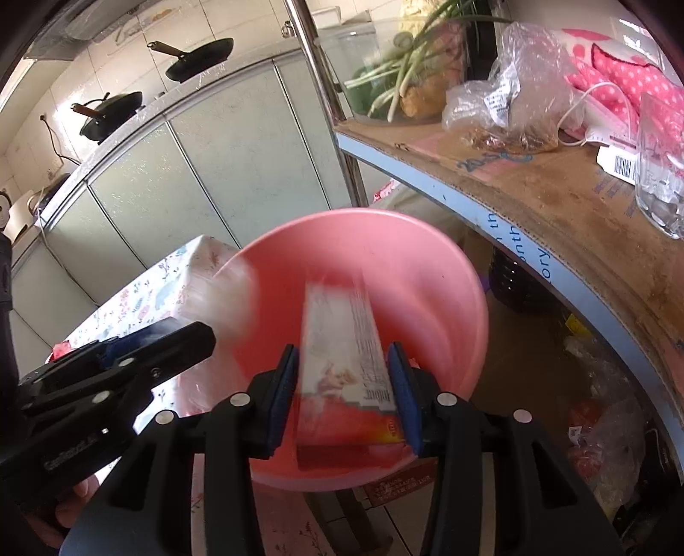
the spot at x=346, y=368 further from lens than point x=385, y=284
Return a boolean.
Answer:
false
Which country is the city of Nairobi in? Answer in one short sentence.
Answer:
Nairobi is in Kenya.
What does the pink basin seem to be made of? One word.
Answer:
Plastic
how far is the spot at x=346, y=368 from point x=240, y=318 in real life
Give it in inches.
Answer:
About 6.1 in.
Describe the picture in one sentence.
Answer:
A black gripper holds a blurry box-like package over a round pink tub in a kitchen, with pans on a counter to the left and a cluttered shelf to the right.
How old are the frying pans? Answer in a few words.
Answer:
Can't tell from the photo.
